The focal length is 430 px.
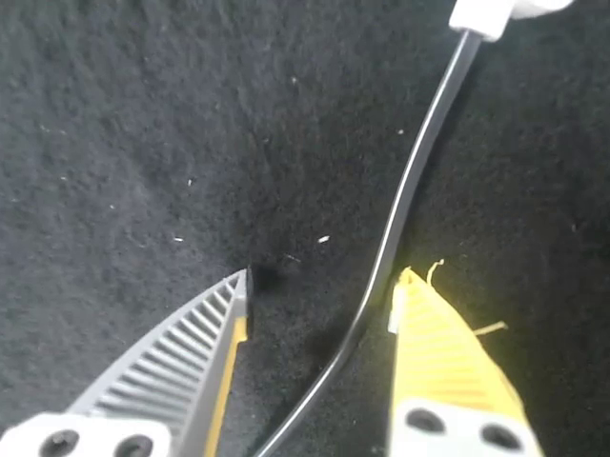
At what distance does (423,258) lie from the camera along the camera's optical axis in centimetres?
12.4

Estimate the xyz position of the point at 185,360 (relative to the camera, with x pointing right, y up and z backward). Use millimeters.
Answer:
(-22, -28, -89)

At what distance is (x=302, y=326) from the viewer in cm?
13.0

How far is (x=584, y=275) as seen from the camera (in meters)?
0.124

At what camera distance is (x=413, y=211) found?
12.1cm

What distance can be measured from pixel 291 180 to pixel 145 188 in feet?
0.135

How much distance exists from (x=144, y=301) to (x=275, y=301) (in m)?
0.039

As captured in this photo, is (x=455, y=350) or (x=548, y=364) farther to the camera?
(x=548, y=364)

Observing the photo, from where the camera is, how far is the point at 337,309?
0.129m

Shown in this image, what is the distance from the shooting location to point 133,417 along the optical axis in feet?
0.245

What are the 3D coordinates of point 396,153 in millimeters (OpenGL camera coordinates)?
(28, 18, -118)

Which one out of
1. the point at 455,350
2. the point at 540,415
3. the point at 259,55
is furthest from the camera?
the point at 540,415

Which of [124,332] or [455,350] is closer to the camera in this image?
[455,350]

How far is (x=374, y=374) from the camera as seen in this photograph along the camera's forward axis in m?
0.133

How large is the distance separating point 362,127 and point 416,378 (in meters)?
0.064

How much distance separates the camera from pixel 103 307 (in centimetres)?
13.1

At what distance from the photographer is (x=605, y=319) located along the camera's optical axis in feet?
0.414

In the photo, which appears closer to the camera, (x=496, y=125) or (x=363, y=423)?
(x=496, y=125)

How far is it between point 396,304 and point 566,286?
0.171 feet

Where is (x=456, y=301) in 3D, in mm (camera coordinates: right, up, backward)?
(47, -23, -127)

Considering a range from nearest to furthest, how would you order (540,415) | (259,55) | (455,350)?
(455,350) → (259,55) → (540,415)

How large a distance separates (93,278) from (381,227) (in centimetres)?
8.6

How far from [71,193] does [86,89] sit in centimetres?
2.9
